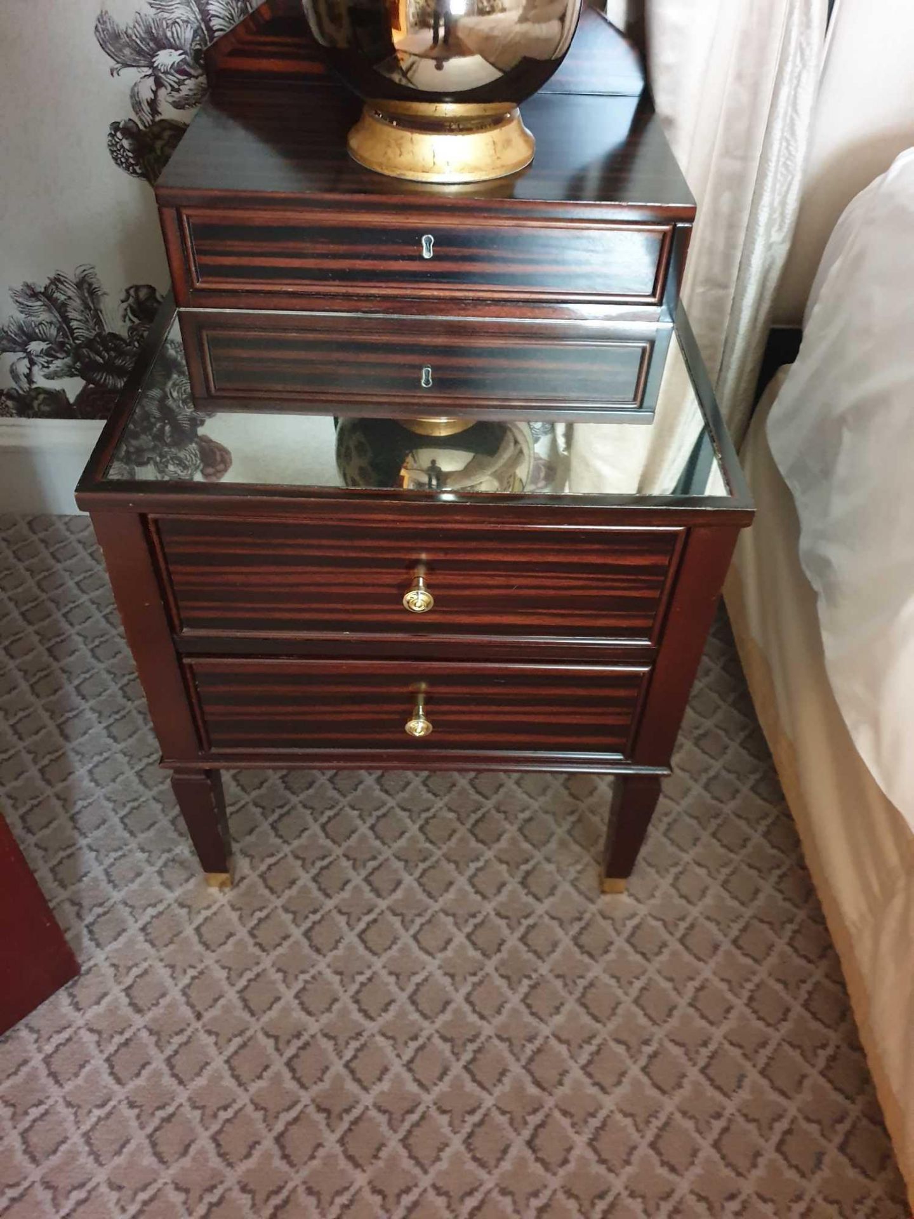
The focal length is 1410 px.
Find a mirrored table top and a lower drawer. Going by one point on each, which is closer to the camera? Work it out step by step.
Mirrored table top: pixel (412, 450), depth ≈ 114.1 cm
Lower drawer: pixel (416, 705), depth ≈ 126.2 cm
Compare the depths: 114.1 < 126.2
Closer to the camera: mirrored table top
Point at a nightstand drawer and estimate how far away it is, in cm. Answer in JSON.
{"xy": [424, 564], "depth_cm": 115.2}
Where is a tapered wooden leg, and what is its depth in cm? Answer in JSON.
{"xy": [206, 822], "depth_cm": 140.9}
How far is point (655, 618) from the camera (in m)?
1.193
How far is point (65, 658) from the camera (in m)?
1.761
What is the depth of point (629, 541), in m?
1.133
